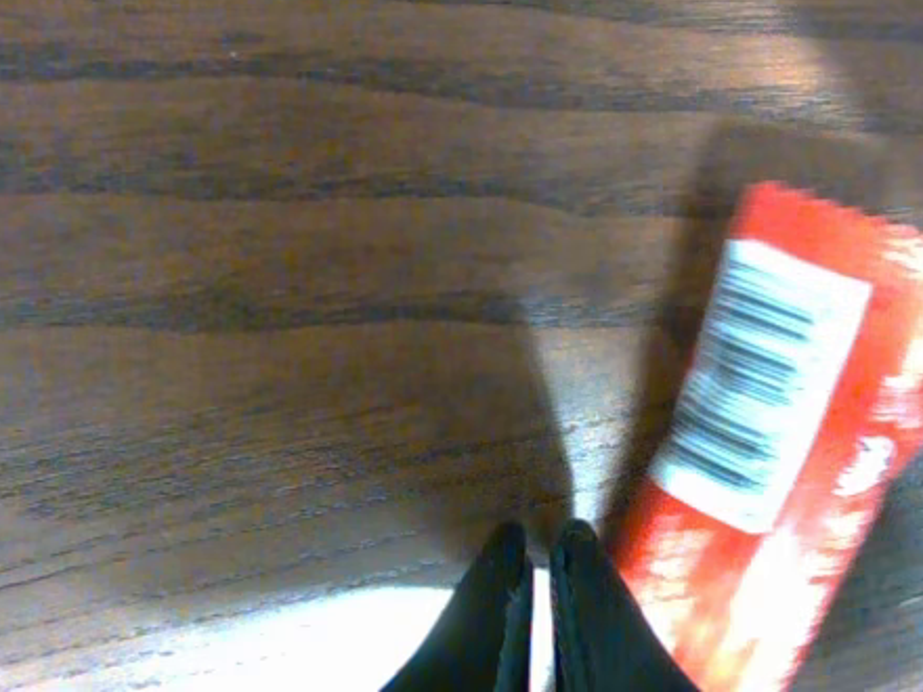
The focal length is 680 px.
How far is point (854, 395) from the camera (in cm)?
8.5
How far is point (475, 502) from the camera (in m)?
0.092
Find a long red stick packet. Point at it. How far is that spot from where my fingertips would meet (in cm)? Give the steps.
Where the fingertips would meet: pixel (526, 556), depth ~ 9.5 cm
Long red stick packet: pixel (852, 300), depth ~ 8.4 cm
Ahead = object depth - fingertip depth = 8.4 - 9.5 = -1.1 cm
Right of the fingertips ~ 4.1 cm
Down from the fingertips ~ -3.5 cm
Total distance = sqrt(ahead**2 + right**2 + down**2) = sqrt((-1.1)**2 + 4.1**2 + (-3.5)**2) = 5.5 cm
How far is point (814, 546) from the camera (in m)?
0.088
